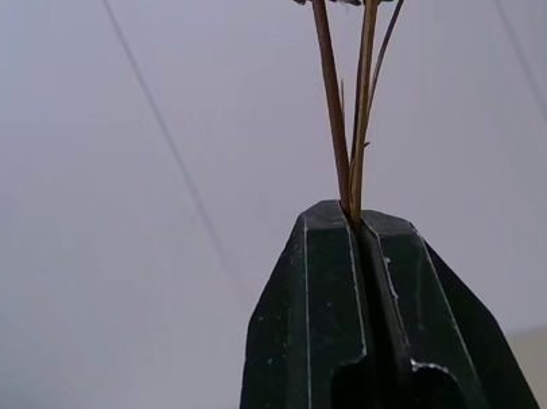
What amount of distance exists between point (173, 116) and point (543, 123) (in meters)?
0.432

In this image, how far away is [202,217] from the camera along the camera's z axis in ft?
2.320

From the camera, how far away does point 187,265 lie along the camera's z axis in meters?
0.734

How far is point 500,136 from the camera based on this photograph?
0.523 meters

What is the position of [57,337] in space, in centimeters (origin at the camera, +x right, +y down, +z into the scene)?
(-32.8, 20.1, 84.2)

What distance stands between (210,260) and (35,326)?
0.334 m

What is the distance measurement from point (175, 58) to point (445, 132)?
33.6 cm

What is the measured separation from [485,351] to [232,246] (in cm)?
64.4

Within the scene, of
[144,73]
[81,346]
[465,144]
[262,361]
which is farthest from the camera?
[81,346]

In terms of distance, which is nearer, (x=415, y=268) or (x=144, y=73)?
(x=415, y=268)

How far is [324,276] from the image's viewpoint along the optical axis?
69mm

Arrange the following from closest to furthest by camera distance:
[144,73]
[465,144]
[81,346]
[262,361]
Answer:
[262,361]
[465,144]
[144,73]
[81,346]

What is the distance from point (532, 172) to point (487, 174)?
0.044 meters

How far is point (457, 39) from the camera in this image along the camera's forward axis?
51.2cm

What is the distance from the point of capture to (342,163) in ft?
0.344

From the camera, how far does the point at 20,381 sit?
2.918 ft

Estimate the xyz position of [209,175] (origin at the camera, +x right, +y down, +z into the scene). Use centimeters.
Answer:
(-8.1, -3.8, 68.8)

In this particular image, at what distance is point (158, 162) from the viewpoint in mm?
706

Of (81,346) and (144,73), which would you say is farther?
(81,346)

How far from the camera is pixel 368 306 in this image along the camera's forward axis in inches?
2.80

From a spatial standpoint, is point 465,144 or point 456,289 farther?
point 465,144

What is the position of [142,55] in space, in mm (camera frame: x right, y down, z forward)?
(-164, -188, 669)

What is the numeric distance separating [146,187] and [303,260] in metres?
0.677
